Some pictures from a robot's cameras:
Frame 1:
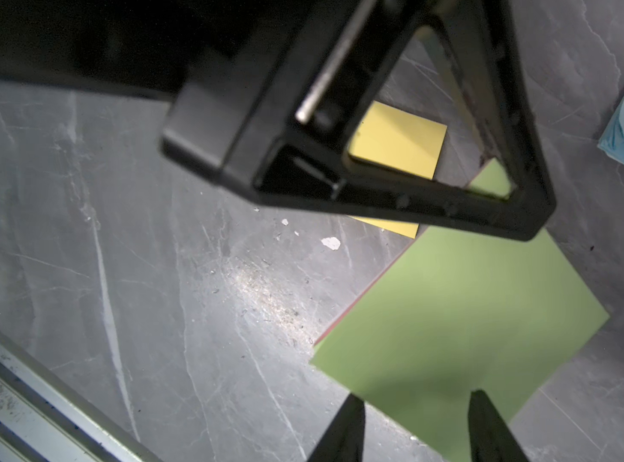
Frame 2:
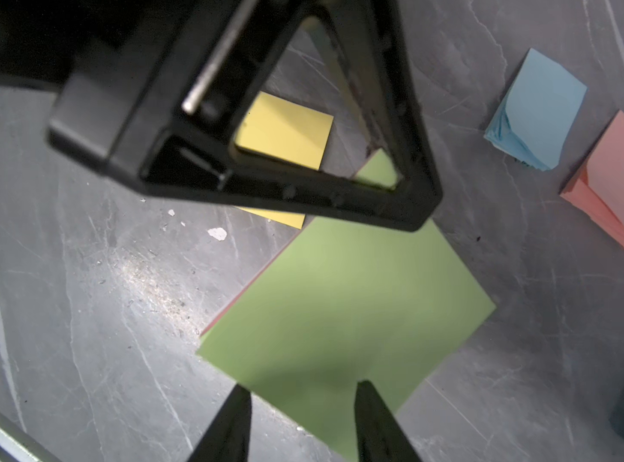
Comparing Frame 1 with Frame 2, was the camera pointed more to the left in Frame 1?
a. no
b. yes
b
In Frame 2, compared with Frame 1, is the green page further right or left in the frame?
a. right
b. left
b
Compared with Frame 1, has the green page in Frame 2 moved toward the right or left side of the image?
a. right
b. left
b
